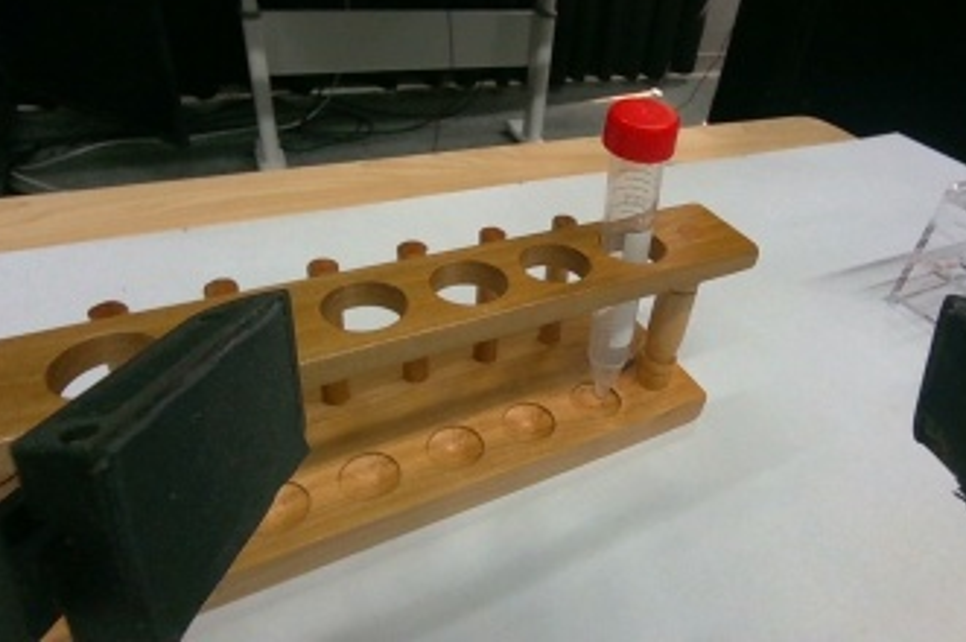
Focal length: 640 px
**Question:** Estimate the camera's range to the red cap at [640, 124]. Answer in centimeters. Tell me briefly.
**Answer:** Maybe 17.5 centimeters.

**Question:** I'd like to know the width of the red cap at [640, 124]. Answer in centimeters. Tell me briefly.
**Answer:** Approximately 2.0 centimeters.

